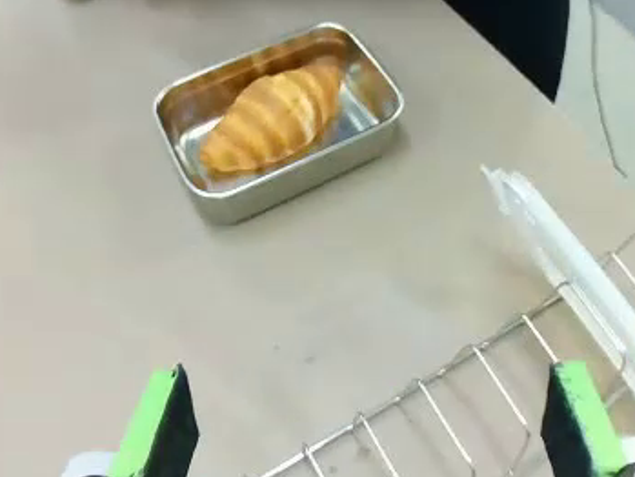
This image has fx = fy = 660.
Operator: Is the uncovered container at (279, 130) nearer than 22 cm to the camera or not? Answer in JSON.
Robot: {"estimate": false}
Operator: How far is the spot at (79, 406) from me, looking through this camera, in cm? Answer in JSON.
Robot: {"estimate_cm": 46.0}
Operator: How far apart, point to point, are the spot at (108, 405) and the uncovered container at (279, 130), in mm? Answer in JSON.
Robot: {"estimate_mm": 254}
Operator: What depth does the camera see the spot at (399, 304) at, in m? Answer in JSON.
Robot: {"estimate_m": 0.487}
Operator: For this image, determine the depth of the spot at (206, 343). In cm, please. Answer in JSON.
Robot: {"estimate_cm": 48.0}
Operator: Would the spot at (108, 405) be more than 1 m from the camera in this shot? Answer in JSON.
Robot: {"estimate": false}
